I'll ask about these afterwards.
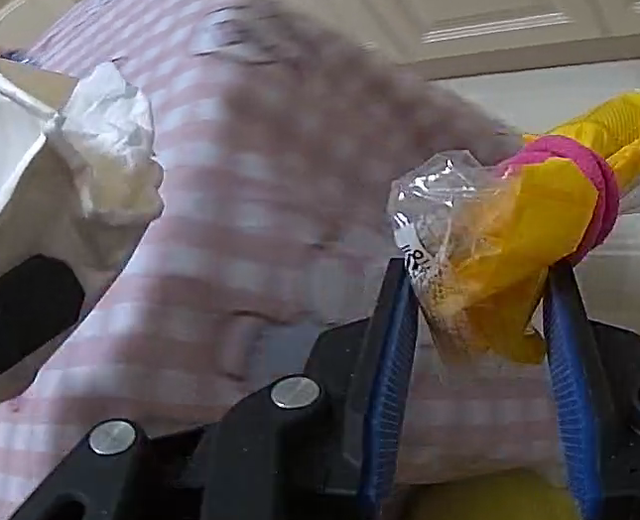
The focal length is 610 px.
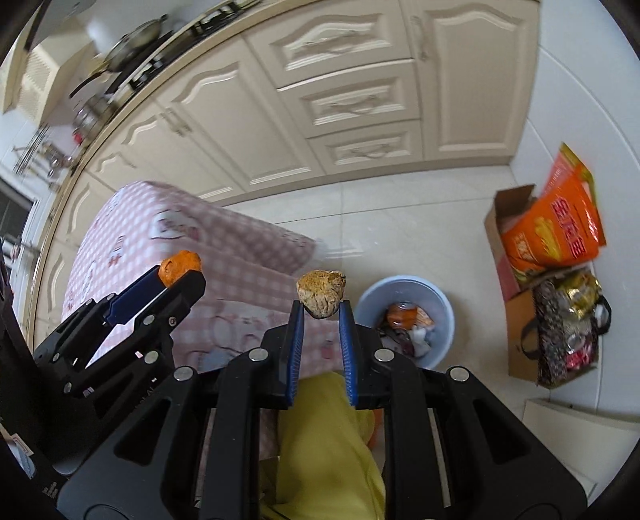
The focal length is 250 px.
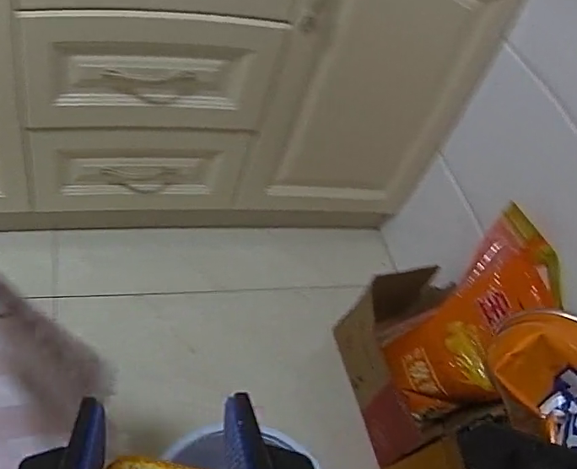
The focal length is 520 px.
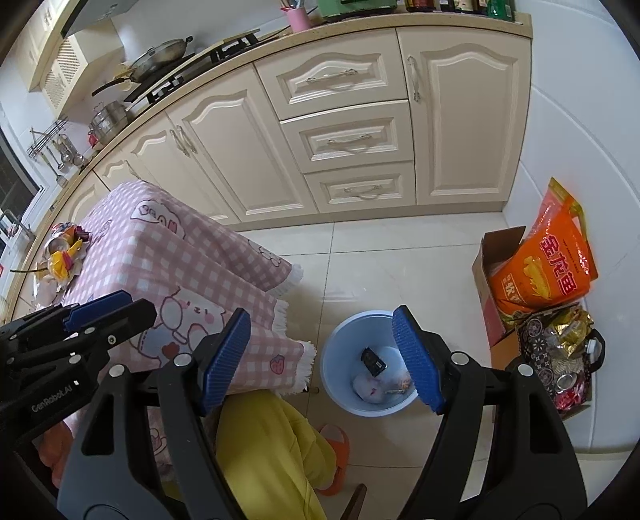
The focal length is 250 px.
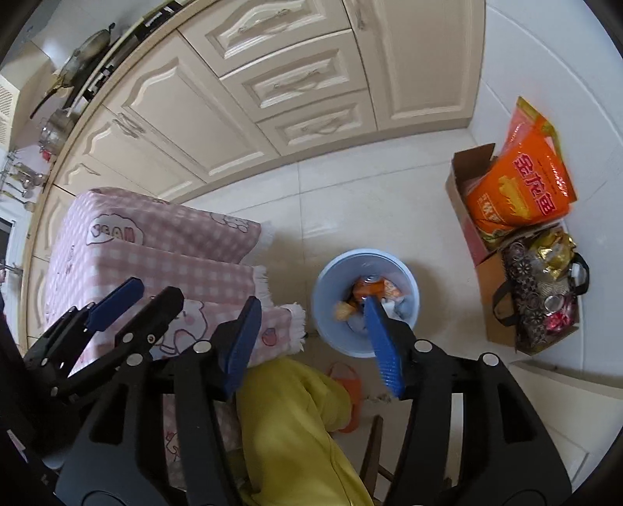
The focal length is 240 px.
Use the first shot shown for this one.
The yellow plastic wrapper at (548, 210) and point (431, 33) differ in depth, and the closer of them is the yellow plastic wrapper at (548, 210).
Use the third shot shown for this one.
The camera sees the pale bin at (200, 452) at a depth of 64.5 cm.
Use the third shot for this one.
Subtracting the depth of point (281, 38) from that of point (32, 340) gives -55.9 cm.
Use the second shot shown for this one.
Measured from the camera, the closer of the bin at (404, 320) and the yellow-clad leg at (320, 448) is the yellow-clad leg.
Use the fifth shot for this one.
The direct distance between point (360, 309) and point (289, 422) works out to 46.4 cm.
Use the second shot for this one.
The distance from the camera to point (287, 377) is 7.3 cm.
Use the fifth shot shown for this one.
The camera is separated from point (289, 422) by 28.5 cm.
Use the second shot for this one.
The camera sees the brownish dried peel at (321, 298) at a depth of 11.9 cm.
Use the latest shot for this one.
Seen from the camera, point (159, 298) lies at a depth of 11.3 cm.
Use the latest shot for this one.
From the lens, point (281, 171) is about 103.4 cm away.
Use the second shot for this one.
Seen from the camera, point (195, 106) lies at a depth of 65.3 cm.
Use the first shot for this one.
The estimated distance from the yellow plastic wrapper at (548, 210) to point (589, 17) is 94.3 cm.
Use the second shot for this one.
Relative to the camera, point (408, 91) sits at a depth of 59.2 cm.
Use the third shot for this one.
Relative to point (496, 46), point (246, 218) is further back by 25.4 cm.
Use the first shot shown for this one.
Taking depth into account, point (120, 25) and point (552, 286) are 38.7 cm apart.
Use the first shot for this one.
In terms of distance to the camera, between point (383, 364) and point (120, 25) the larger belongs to point (120, 25).
